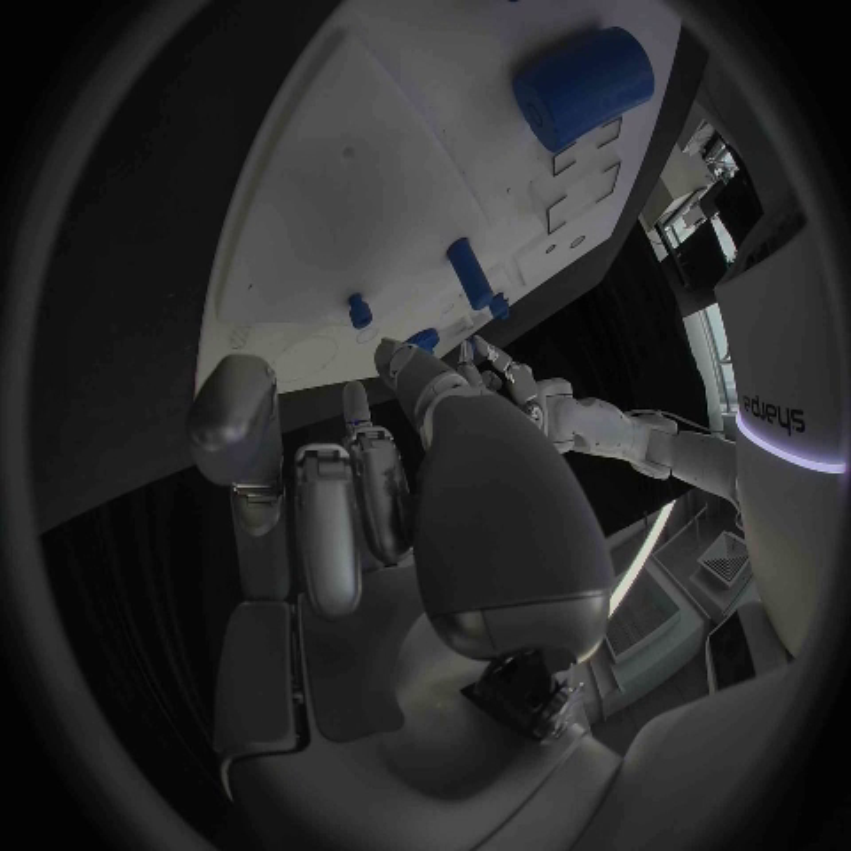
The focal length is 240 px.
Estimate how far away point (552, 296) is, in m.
0.442
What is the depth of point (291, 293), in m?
0.102
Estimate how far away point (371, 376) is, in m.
0.328
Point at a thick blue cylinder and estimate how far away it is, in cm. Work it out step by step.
Location: (461, 257)
Edge pixels: (455, 243), (485, 305)
Size in the image = sqrt((485 - 455)^2 + (305 - 243)^2) = 69 px
Actual size ≈ 3.8 cm
Distance from the camera = focal length * actual size / size in the image = 240 * 3.8 / 69 = 13.2 cm
